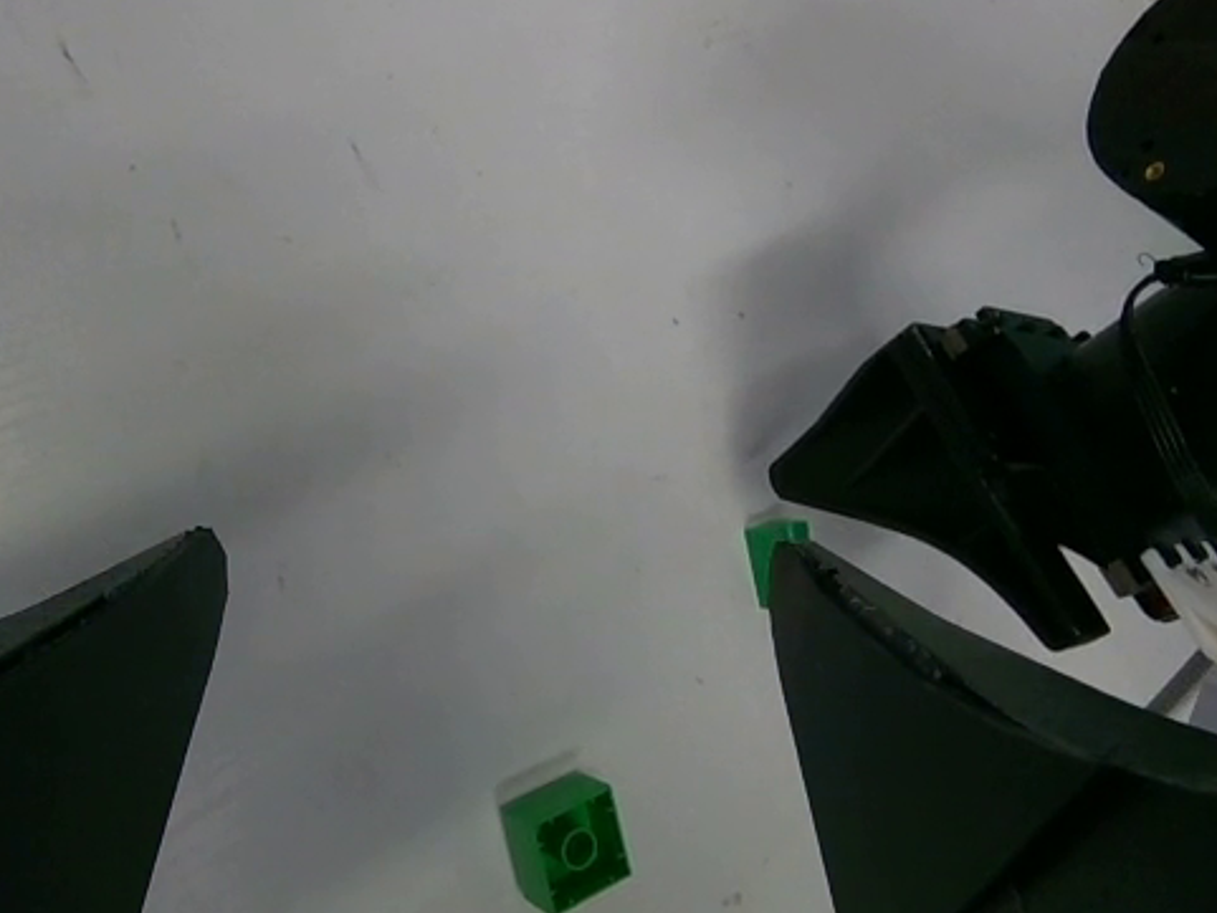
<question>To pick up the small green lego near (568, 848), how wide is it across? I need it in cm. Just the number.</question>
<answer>3.8</answer>
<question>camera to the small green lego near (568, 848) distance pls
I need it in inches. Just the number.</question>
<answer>12.6</answer>
